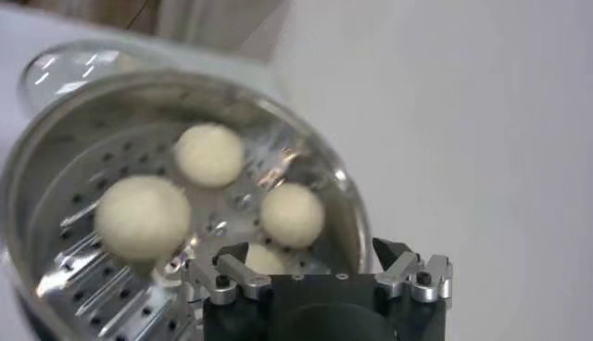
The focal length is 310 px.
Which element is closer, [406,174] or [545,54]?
[545,54]

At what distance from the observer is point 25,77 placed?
1.621 ft

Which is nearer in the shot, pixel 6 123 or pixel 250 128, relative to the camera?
pixel 250 128

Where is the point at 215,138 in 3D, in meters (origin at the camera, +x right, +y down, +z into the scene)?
(-0.090, -0.041, 0.330)

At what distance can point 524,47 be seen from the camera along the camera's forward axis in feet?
1.238

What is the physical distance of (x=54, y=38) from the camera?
1.877 ft

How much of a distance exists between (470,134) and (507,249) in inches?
6.30

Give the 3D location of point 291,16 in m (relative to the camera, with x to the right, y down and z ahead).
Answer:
(-0.019, -0.412, 0.782)

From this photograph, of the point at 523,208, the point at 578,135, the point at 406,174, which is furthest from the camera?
the point at 406,174

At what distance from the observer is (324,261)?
1.138 feet

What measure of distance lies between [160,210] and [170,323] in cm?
9.2

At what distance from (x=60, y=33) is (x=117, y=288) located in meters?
0.593

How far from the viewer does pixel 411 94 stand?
1.661ft

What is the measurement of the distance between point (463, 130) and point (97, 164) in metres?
0.460

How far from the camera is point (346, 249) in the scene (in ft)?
1.098

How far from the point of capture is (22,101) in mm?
466

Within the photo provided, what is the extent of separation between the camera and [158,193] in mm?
256

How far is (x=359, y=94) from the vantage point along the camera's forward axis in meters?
0.600

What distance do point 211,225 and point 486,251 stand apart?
35.6cm

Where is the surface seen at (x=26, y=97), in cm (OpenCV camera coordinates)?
(-42.6, -12.3, 47.3)

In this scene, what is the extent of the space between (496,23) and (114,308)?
53.6cm

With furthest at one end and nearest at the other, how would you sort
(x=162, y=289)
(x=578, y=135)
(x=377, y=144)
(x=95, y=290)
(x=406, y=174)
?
1. (x=377, y=144)
2. (x=406, y=174)
3. (x=578, y=135)
4. (x=162, y=289)
5. (x=95, y=290)

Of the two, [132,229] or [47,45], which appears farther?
[47,45]
